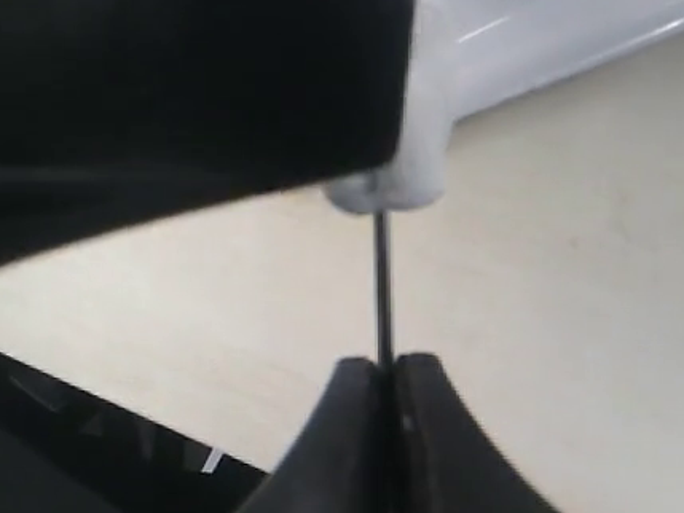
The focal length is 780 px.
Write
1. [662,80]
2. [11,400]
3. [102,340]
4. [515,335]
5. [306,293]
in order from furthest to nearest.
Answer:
[11,400] → [102,340] → [306,293] → [515,335] → [662,80]

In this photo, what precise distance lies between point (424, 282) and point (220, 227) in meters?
0.070

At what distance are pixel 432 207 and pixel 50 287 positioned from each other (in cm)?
15.8

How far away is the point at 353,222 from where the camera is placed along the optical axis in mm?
231

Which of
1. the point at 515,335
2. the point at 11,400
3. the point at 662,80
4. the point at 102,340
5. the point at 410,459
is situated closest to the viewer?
the point at 410,459

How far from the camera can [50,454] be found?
391 mm

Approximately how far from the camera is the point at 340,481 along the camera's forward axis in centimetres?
8.3

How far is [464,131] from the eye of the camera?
0.205 meters

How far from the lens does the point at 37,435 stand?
0.388 m

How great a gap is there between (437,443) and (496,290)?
0.434ft

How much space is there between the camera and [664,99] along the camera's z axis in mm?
180

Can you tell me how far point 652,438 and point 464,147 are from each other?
9.3 cm

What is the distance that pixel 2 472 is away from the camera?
389mm

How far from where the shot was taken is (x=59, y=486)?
0.398 meters

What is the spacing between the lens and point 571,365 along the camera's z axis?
215 millimetres

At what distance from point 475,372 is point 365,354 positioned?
0.035 metres

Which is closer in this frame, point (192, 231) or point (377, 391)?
point (377, 391)

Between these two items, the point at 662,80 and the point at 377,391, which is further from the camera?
the point at 662,80

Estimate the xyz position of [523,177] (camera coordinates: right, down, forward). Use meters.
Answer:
(0.047, -0.021, 0.202)

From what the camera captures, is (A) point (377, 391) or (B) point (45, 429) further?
(B) point (45, 429)

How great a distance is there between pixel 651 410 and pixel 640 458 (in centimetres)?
1.5

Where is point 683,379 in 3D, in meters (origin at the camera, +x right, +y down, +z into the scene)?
(0.088, 0.032, 0.203)

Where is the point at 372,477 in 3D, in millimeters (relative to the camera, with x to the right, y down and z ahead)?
(3, 24, 86)
